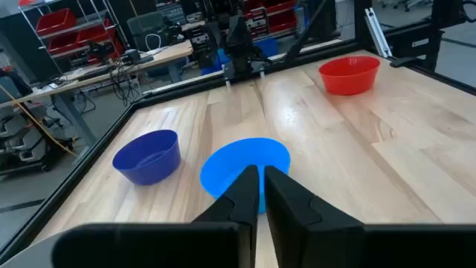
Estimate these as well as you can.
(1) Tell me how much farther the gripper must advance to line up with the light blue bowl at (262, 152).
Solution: About 23.3 centimetres
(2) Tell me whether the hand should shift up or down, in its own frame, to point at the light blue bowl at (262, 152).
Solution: Down
